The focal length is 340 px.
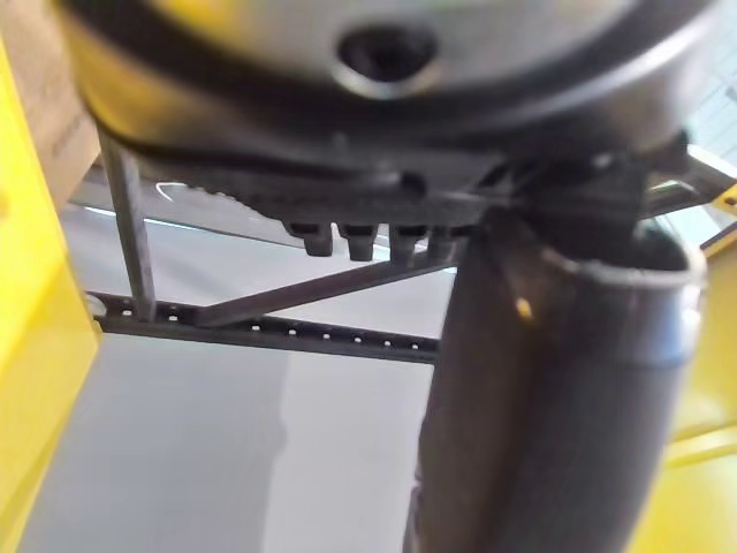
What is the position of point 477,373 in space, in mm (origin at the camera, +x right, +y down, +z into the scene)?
(16, 13, 58)

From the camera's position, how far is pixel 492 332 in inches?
2.10

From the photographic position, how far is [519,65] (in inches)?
1.67

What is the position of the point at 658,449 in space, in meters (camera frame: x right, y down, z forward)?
(0.038, 0.021, 0.047)

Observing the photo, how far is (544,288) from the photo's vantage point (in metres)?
0.046

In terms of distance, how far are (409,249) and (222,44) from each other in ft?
0.301

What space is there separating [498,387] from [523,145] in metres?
0.035

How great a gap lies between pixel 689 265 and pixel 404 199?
0.137 ft

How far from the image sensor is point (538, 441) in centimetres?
4.9

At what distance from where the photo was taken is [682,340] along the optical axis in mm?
44

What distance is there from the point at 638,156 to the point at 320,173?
4.8cm

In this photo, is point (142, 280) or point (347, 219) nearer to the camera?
point (347, 219)

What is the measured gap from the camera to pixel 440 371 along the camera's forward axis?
0.231 ft

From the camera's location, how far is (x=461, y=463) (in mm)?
62

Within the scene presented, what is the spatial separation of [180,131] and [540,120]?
0.159 feet

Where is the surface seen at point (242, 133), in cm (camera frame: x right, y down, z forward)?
(-1.9, -2.2, 4.7)

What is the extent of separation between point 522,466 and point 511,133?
0.156 ft

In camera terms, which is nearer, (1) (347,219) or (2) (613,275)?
(2) (613,275)

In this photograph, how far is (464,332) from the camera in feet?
0.198

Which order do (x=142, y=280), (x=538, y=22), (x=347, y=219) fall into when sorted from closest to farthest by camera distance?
(x=538, y=22), (x=347, y=219), (x=142, y=280)

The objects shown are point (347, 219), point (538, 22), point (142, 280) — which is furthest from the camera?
point (142, 280)

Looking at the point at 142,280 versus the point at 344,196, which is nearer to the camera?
the point at 344,196

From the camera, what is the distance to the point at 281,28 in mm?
41
